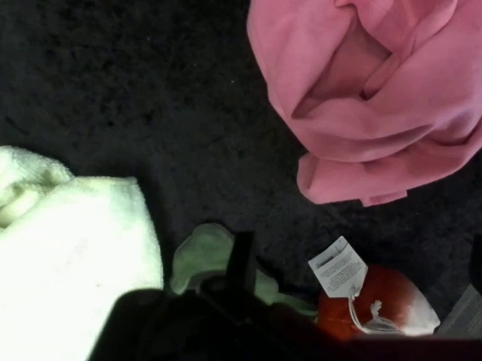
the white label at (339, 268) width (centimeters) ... 3
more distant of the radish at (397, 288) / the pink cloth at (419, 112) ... radish
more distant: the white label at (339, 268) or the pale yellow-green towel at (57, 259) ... white label
